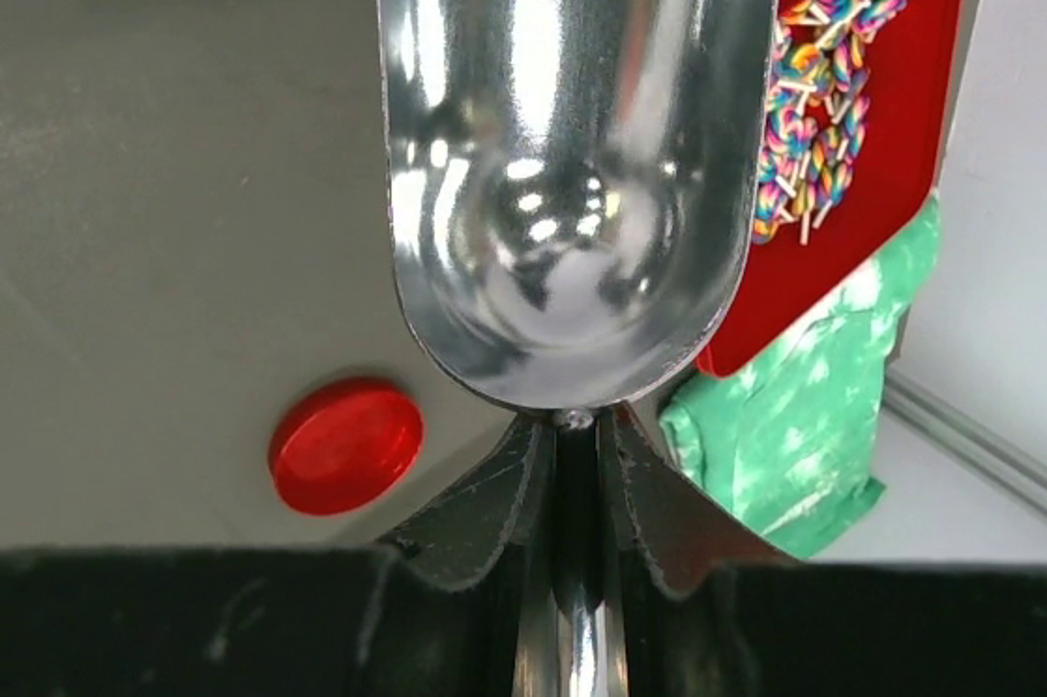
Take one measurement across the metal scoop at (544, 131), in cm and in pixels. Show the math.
Real size ≈ 6.1 cm
Endpoints: (388, 131), (759, 131)
Size in the image = 759 - 388 = 371 px
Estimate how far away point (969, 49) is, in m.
0.498
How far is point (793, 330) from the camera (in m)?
0.476
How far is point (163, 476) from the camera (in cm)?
27.0
